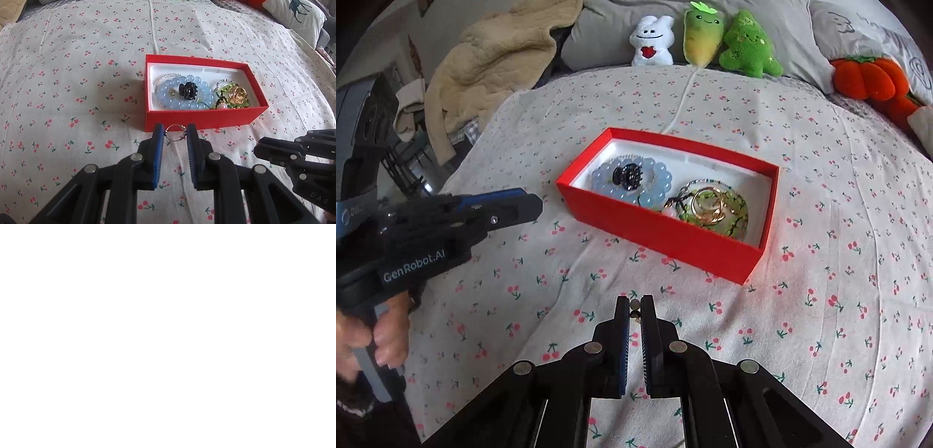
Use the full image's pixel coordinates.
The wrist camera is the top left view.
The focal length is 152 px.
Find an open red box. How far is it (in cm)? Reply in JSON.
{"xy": [201, 117], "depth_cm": 18.3}
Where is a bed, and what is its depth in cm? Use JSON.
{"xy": [57, 72], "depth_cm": 22.3}
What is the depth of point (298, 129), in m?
0.236
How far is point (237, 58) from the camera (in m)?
0.347
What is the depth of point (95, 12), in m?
0.323
